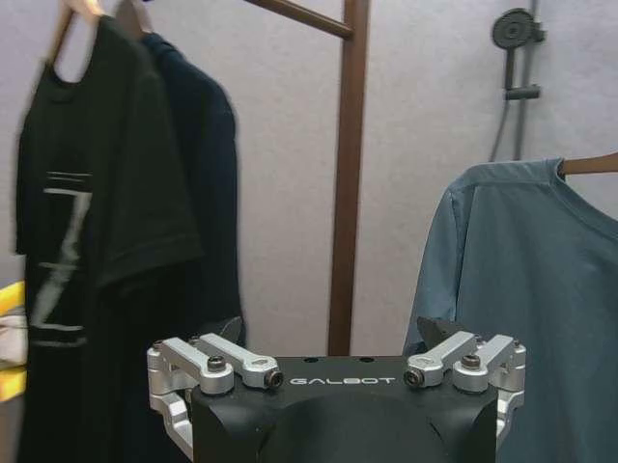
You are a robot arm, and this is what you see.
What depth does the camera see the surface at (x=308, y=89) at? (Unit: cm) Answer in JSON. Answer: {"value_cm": 126.7}
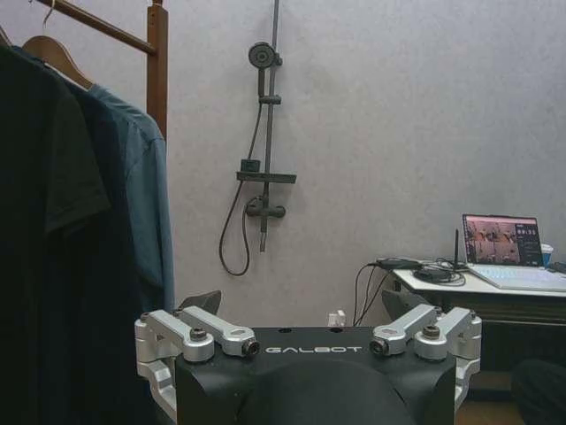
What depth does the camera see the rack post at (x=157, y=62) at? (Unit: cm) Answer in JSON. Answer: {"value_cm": 85.1}
